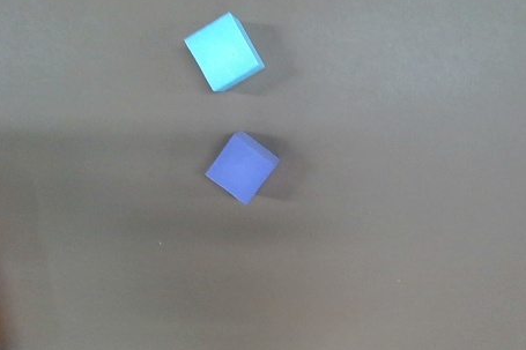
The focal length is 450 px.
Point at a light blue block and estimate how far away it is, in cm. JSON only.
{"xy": [226, 56], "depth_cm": 48.3}
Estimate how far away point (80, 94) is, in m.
0.550
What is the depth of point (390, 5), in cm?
52.1
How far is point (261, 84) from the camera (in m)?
0.547
